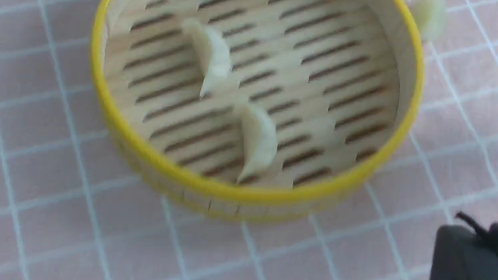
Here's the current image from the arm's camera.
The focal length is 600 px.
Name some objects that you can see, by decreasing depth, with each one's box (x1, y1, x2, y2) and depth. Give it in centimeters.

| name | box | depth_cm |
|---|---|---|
| white dumpling | [181, 19, 232, 97] | 42.0 |
| white dumpling | [234, 103, 278, 182] | 40.4 |

